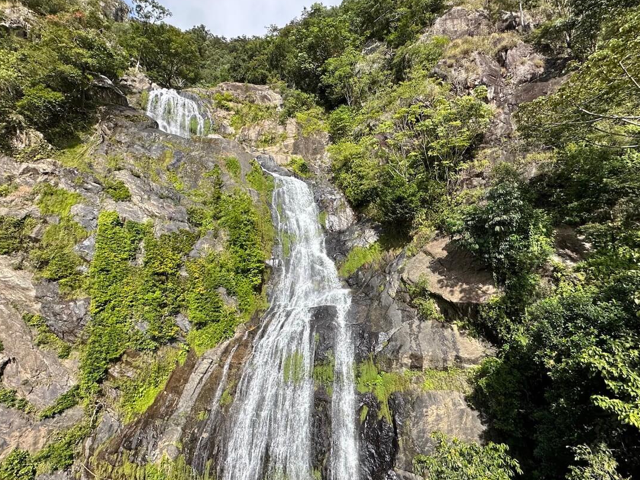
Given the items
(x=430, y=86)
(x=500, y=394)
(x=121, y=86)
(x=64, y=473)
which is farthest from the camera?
(x=121, y=86)

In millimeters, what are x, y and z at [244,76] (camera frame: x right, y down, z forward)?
(-10058, -21991, 36472)

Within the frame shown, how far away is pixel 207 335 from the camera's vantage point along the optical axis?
483 inches

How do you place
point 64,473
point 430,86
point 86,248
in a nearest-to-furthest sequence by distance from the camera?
1. point 64,473
2. point 86,248
3. point 430,86

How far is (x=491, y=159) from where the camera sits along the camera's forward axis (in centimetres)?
1276

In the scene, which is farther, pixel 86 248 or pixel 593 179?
pixel 86 248

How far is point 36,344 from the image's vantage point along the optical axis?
411 inches

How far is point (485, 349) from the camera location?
29.6ft

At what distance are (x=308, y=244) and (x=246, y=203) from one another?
4376 millimetres

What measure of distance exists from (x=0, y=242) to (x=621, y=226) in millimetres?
21432

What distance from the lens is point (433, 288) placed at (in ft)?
34.8

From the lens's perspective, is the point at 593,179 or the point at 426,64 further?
the point at 426,64

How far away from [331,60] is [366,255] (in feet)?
71.1

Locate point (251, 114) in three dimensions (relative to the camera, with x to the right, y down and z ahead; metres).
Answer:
(-6.73, -12.39, 26.87)

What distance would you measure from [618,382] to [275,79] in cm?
3935

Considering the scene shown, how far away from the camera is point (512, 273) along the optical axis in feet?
29.6

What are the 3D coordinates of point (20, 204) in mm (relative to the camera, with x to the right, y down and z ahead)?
(-12492, -1521, 11870)

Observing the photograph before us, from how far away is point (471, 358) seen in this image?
893cm

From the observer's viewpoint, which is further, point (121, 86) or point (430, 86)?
point (121, 86)

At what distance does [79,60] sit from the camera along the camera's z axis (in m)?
15.7

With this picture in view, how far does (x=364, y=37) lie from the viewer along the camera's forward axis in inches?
1212

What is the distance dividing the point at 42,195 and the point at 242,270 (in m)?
9.08

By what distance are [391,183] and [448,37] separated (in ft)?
52.3
